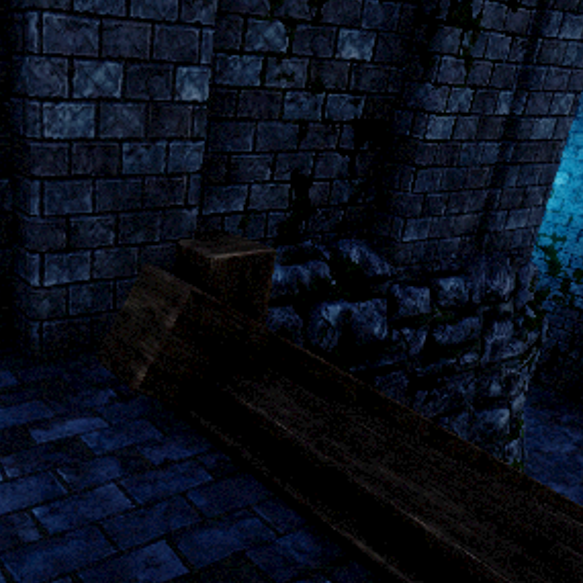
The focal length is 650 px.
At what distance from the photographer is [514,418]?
266 inches

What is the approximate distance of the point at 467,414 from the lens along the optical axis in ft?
19.8

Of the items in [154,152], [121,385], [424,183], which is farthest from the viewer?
[424,183]

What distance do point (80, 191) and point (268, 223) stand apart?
165 centimetres

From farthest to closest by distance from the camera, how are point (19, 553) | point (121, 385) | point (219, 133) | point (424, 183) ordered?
point (424, 183) > point (219, 133) > point (121, 385) > point (19, 553)

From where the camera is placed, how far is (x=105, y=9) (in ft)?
10.0

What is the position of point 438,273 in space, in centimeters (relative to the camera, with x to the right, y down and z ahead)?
(110, -12, 566)

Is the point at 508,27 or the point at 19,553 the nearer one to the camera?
the point at 19,553

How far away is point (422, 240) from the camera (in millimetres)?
5396

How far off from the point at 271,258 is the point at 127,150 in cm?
99

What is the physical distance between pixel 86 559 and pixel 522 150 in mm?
4993

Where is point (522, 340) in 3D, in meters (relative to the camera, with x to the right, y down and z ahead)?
(1.95, 0.47, 6.40)

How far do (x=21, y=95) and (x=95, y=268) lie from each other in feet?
3.11

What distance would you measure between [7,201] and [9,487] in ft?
5.27

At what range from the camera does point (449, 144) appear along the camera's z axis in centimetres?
522

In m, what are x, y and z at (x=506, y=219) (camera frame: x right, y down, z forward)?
(1.71, -0.57, 6.11)

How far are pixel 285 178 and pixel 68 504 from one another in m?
2.88

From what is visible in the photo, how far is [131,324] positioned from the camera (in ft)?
9.42

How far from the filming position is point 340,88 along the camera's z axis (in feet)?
15.4

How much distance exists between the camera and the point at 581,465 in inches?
375

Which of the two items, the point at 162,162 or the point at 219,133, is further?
the point at 219,133

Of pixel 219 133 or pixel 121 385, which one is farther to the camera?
pixel 219 133

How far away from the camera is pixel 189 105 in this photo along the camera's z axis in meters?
3.53
